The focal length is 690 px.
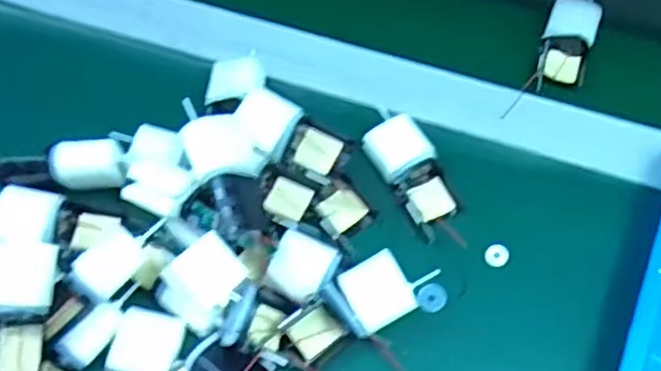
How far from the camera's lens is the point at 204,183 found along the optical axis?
39.6cm

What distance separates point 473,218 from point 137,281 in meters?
0.22

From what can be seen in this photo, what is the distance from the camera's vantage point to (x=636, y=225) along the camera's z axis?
1.550 feet

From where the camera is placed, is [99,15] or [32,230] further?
[99,15]

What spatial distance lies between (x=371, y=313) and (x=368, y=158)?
12.2 centimetres

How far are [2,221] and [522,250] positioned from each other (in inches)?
12.90

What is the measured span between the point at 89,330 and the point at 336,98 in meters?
0.22

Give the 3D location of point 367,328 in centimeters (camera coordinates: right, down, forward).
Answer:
(2.1, 8.0, 38.8)

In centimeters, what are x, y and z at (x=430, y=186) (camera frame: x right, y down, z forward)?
(6.7, 0.0, 46.3)

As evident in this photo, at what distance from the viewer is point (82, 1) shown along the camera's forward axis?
52.4 cm

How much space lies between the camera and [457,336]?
0.42m

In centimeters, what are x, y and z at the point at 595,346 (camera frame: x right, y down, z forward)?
(16.1, 9.8, 41.9)

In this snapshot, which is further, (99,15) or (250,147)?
(99,15)

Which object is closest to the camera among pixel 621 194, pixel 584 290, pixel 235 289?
pixel 235 289

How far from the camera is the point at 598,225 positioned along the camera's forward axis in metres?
0.47

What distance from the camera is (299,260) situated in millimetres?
410

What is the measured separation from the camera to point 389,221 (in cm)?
45.2

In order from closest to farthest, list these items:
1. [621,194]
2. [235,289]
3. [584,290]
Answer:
[235,289] < [584,290] < [621,194]

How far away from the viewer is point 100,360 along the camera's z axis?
391mm

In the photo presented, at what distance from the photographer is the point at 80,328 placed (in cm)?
38.8

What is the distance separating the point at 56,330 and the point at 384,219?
20.8 centimetres

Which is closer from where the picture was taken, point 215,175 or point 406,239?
point 215,175

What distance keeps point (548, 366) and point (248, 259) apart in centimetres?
19.2
